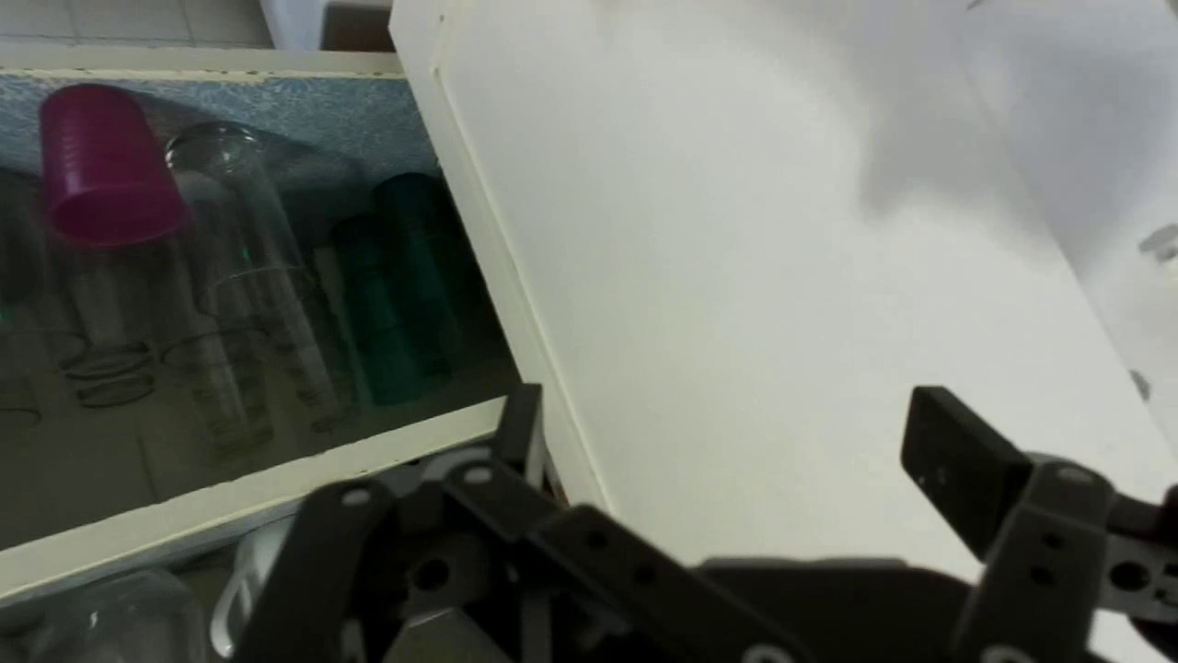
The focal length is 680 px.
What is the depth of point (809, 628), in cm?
8.4
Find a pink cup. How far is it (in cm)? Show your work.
Pixel: (109, 166)
Opposite edges: (84, 84), (124, 245)
Apparent span = sqrt((124 - 84)**2 + (245 - 84)**2) = 166 px
Real span ~ 10.4 cm
Depth = focal length * real span / apparent span = 680 * 10.4 / 166 = 42.6 cm
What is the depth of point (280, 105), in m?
0.53
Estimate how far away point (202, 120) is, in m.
0.51
